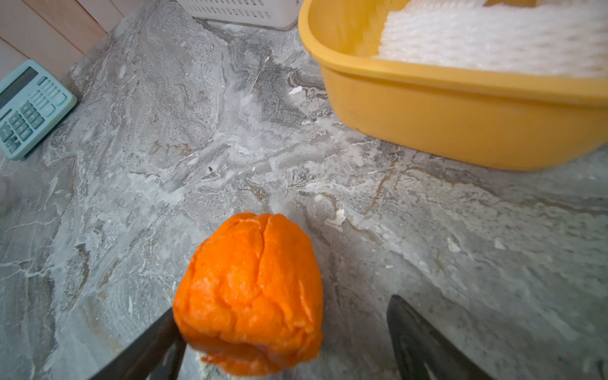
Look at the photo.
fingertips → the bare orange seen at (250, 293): 0.032 metres.
